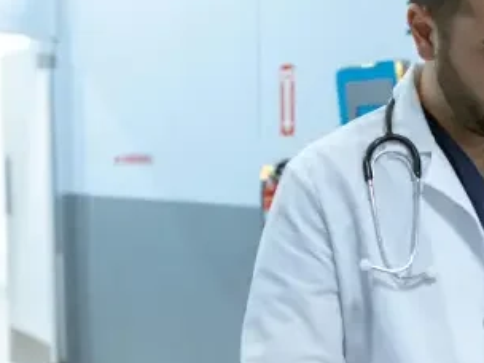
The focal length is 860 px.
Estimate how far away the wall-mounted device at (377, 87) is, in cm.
248.6
